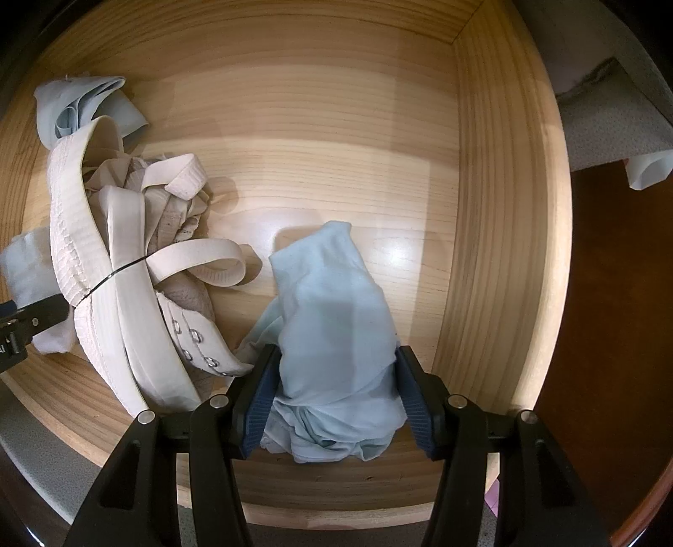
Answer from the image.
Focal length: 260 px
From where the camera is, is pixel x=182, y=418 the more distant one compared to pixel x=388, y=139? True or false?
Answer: False
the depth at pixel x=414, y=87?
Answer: 10.8cm
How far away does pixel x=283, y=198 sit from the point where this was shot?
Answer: 11.2cm
